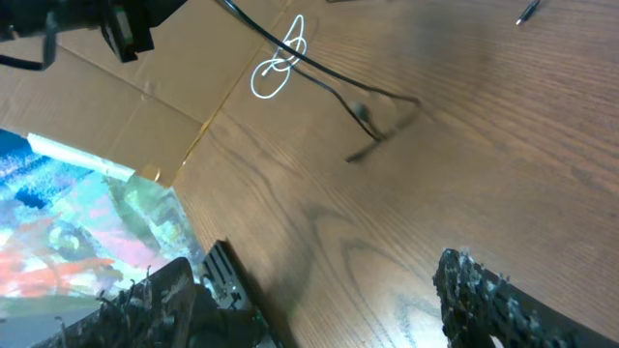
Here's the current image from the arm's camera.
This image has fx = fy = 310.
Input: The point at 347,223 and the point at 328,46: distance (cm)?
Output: 39.6 centimeters
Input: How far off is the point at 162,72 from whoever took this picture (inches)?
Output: 30.2 inches
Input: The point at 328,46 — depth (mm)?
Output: 666 millimeters
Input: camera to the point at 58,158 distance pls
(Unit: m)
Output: 0.730 meters
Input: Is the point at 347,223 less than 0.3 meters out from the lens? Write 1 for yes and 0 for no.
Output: 0
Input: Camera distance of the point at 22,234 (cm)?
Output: 76.2 centimeters
